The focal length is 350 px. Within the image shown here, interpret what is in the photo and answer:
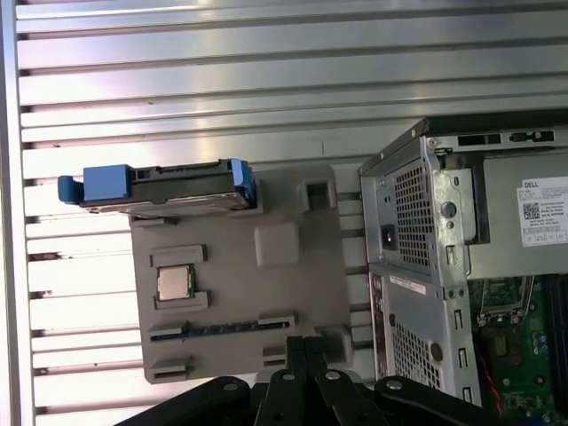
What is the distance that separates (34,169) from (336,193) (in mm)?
326

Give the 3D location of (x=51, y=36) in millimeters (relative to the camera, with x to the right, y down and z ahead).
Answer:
(-253, -199, 381)

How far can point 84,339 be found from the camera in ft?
1.21

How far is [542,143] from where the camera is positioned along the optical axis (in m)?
0.21

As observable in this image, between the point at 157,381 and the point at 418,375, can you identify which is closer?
the point at 418,375

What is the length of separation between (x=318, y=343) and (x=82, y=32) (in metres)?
0.42

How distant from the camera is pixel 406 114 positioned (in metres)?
0.38

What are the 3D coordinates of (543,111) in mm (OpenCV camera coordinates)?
(160, -65, 212)

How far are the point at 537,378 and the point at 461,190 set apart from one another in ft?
0.92

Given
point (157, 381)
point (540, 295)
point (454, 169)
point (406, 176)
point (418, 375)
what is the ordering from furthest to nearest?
1. point (540, 295)
2. point (157, 381)
3. point (406, 176)
4. point (418, 375)
5. point (454, 169)

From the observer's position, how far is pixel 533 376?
358mm

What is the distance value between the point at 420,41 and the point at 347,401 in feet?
1.33

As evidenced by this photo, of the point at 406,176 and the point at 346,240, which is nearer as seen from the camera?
the point at 406,176

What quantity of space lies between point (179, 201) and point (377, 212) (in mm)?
213

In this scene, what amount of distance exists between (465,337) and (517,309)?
20.5 centimetres

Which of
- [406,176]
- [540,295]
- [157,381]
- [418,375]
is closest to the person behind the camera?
[418,375]

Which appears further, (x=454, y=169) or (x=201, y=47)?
(x=201, y=47)

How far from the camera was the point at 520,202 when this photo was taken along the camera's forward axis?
0.22 metres

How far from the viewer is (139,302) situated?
1.185 ft

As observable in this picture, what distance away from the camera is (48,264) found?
1.211 feet

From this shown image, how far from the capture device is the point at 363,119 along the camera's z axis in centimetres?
38.3

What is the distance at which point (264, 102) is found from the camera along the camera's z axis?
38.1cm

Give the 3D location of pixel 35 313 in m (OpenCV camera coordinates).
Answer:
(-0.261, 0.101, 0.367)
